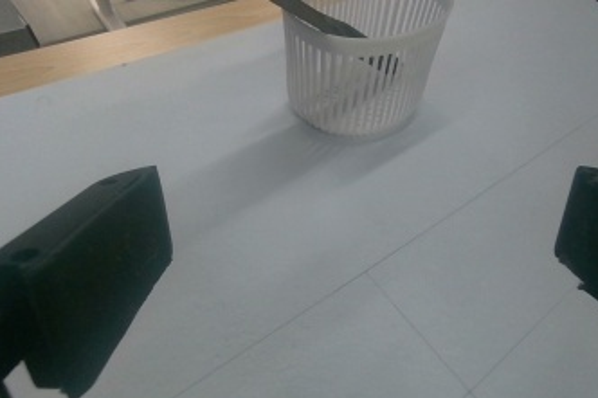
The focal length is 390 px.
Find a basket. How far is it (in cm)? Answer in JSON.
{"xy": [355, 76], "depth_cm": 27.7}
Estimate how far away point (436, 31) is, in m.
0.28
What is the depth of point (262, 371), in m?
0.21
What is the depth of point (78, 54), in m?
0.40
